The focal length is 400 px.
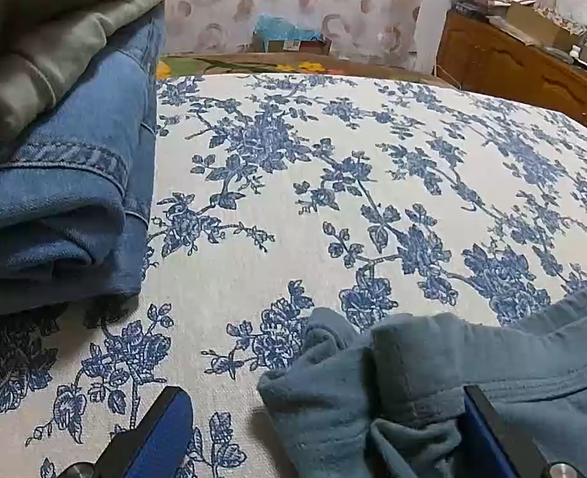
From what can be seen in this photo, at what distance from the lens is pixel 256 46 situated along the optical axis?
1788mm

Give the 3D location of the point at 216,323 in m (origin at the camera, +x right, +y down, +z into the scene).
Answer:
(-0.028, 0.030, 0.142)

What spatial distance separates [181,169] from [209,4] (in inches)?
72.50

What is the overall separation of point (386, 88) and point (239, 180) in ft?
0.702

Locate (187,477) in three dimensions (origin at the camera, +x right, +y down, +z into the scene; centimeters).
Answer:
(-3.2, 6.8, 9.9)

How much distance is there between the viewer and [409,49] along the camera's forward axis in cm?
198.2

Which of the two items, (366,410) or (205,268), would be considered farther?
(205,268)

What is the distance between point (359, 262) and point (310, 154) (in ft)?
0.302

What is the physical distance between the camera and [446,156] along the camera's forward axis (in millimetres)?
264

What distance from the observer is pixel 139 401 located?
116mm

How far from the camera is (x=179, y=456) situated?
9.6 cm

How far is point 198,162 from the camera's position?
0.731 ft

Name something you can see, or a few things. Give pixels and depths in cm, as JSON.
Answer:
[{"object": "bed", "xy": [395, 194], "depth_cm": 21.7}, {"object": "teal pants", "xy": [556, 420], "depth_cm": 11.1}]

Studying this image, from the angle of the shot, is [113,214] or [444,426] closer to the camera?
[444,426]

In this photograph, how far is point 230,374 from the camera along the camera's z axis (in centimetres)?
12.7

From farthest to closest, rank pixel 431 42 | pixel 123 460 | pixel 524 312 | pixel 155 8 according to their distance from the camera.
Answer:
pixel 431 42 > pixel 155 8 > pixel 524 312 > pixel 123 460

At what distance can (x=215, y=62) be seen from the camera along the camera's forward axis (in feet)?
3.870

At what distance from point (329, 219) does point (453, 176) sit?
0.343 ft
